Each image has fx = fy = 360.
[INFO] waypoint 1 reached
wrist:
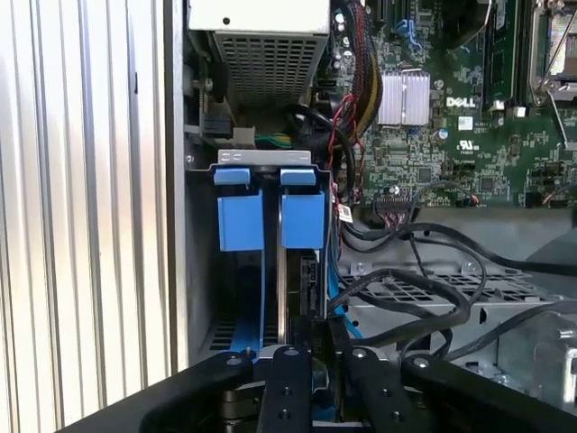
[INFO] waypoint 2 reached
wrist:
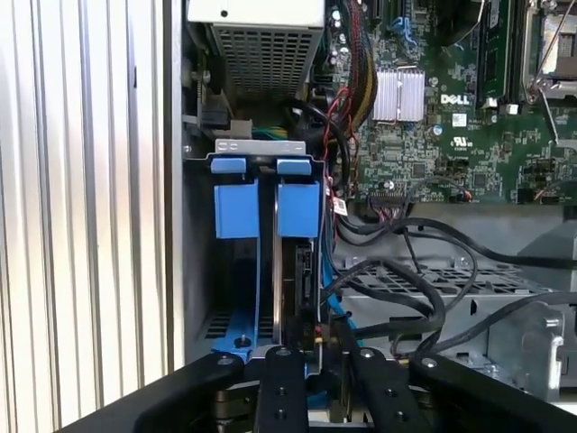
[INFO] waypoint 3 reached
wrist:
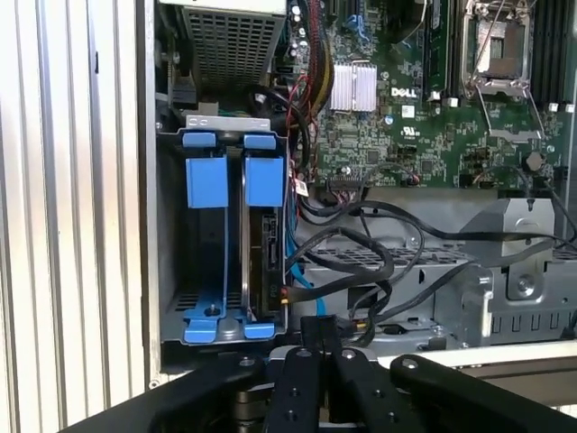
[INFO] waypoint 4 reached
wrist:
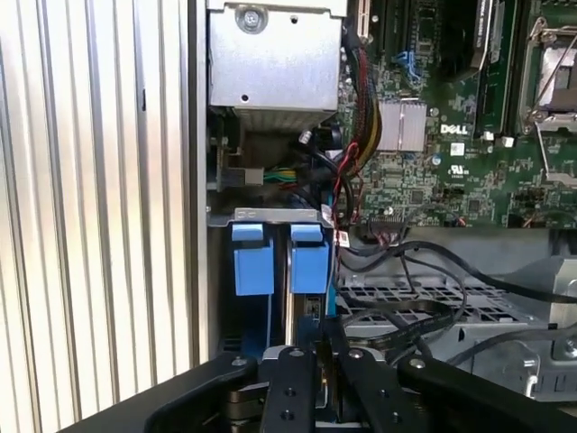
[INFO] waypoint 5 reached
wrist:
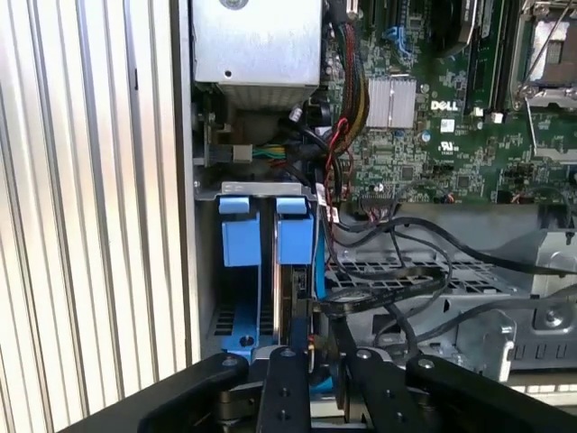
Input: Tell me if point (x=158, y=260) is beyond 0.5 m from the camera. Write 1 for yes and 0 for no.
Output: 0
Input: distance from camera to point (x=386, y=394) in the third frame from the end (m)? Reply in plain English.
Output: 0.088 m or so.
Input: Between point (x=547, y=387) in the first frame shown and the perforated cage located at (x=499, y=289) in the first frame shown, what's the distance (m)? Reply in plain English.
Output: Close to 0.088 m.
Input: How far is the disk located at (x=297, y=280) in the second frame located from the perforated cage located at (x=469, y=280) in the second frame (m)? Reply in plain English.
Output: 0.151 m or so.
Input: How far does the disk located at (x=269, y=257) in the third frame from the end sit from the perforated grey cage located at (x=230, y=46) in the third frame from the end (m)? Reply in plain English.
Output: 0.130 m or so.
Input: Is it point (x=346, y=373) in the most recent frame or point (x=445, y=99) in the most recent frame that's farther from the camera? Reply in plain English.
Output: It's point (x=445, y=99) in the most recent frame.
